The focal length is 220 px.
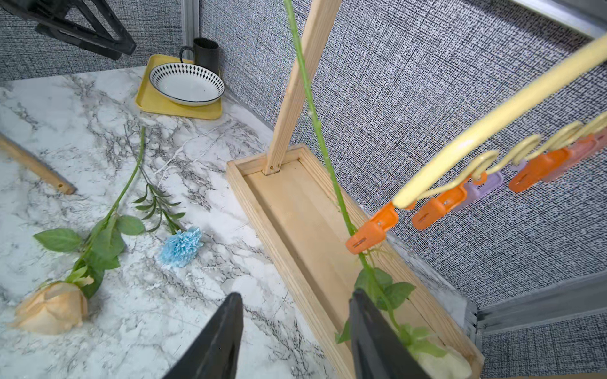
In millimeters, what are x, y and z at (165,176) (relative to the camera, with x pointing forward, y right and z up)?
(469, -311, 27)

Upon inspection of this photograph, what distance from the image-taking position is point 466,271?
53.9 centimetres

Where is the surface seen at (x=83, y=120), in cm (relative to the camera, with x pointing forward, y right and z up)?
(48.3, -52.1, 15.3)

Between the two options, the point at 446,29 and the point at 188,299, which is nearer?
the point at 188,299

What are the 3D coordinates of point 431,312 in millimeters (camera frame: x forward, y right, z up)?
(459, 262, -235)

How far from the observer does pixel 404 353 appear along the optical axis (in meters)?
0.065

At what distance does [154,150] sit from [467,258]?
0.782 meters

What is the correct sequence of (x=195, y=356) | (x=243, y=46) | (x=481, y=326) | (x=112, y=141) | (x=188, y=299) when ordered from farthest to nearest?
(x=243, y=46) > (x=481, y=326) > (x=112, y=141) > (x=188, y=299) > (x=195, y=356)

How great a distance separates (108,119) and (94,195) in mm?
217

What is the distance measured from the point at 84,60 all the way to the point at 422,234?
1.046 metres

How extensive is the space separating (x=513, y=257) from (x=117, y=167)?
0.858 metres

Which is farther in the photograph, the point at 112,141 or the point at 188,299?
the point at 112,141

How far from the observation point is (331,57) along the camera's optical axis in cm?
52.9

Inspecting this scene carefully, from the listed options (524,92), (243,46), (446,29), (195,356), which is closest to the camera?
(195,356)

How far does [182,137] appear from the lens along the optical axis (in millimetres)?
553

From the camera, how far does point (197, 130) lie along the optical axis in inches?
23.00

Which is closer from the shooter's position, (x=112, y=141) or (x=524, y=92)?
(x=524, y=92)

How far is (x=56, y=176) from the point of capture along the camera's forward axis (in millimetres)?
379

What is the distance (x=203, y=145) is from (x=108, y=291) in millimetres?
351

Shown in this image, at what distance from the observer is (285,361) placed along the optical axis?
0.347 meters

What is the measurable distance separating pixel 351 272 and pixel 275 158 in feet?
0.998

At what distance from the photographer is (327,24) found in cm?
34.1

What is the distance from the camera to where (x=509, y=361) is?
45.8cm
